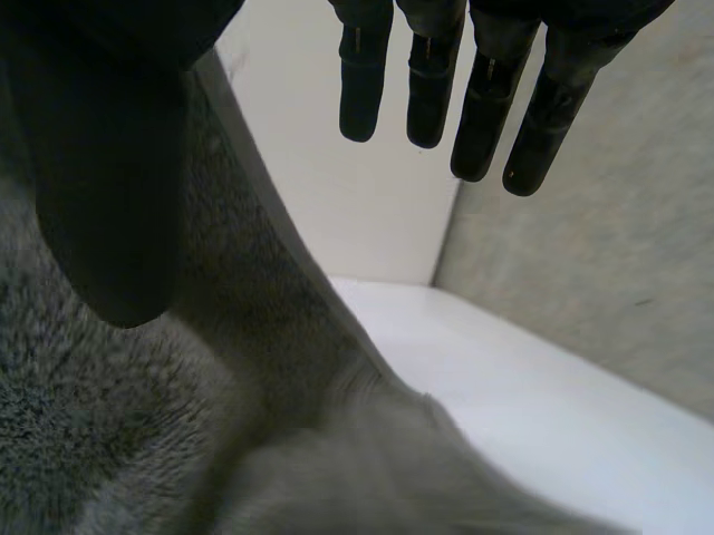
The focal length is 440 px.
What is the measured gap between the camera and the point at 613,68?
603 mm

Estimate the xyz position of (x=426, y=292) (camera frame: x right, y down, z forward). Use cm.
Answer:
(12.8, 5.0, 76.9)

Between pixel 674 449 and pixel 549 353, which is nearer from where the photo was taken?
pixel 674 449

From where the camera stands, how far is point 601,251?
591 mm

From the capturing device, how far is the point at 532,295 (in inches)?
26.48

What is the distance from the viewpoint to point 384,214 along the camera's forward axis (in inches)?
29.11

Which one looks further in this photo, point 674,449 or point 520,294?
point 520,294

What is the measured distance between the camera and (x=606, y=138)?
601mm

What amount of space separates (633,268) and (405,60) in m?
0.44

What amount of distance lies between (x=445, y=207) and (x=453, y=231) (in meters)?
0.05

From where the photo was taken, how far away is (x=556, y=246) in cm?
64.9

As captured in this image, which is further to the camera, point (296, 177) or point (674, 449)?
point (296, 177)

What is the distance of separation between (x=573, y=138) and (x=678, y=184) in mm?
162

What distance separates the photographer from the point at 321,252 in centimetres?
69.7

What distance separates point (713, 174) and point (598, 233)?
14.0 cm

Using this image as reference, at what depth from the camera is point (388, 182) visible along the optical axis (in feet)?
2.38

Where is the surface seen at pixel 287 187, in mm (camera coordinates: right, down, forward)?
(-95, -110, 637)

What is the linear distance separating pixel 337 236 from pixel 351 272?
7.0cm

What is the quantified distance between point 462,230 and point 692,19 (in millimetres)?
420

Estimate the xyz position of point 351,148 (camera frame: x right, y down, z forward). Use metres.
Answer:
(-0.002, -0.176, 0.674)

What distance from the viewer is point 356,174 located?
690 millimetres
